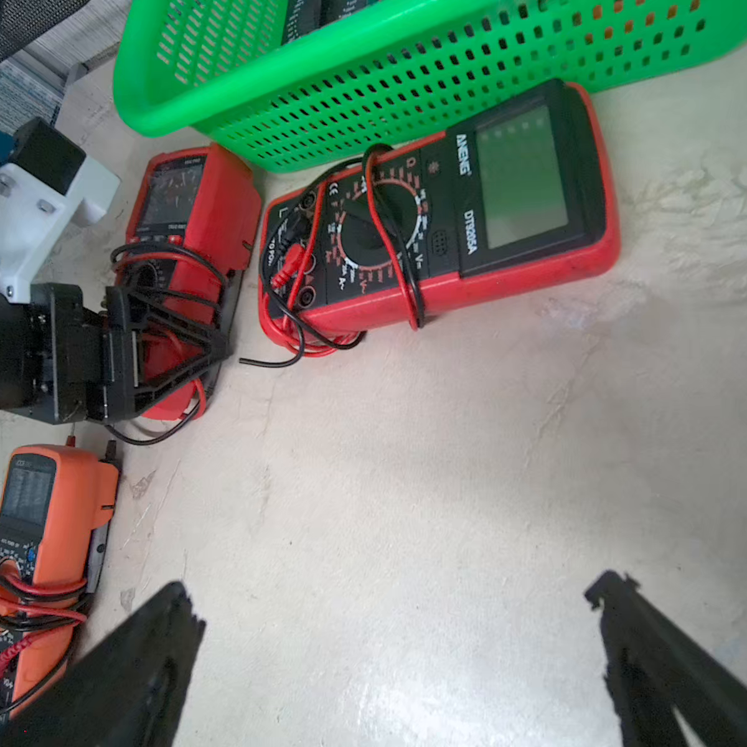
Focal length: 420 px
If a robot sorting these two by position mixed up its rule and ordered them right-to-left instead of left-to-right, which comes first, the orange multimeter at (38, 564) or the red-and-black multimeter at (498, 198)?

The red-and-black multimeter

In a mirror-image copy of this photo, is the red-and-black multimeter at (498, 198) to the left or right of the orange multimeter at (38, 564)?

Left

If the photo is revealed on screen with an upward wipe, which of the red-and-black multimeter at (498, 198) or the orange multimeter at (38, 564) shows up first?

The orange multimeter

